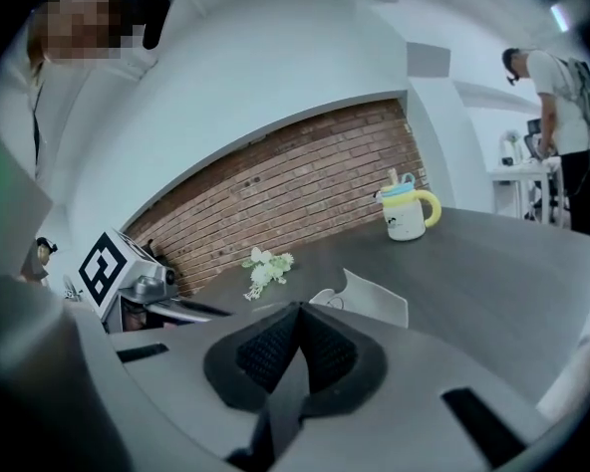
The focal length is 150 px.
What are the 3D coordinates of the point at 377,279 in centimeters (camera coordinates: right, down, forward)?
(17.7, 9.5, 29.5)

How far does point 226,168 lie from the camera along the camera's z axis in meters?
0.878

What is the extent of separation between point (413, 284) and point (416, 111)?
1015 millimetres

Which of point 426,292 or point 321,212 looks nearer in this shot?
point 426,292

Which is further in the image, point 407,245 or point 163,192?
point 163,192

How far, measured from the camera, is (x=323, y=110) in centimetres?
67.0

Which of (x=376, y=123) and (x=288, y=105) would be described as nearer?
(x=288, y=105)

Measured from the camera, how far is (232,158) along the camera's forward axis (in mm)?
859

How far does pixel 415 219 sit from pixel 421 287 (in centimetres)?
22.9

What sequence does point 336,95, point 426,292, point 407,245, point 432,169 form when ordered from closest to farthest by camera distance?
point 426,292, point 407,245, point 336,95, point 432,169

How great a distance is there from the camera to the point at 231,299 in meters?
0.463

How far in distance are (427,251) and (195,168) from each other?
117.2 centimetres

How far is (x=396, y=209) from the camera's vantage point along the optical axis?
1.234 ft

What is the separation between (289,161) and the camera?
834 mm

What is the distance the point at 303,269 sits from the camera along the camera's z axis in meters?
0.497

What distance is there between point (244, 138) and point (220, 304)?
819 millimetres

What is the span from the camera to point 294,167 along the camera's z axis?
0.839 metres

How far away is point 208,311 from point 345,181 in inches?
34.61

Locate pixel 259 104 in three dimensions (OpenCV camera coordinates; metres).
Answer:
(-0.197, -0.715, 0.647)

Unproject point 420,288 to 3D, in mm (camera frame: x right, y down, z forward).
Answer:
(221, 95, 214)

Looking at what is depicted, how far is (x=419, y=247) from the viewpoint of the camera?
326mm

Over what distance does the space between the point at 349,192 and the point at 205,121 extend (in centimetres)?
96.6

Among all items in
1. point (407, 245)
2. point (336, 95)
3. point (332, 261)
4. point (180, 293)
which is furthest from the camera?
point (180, 293)
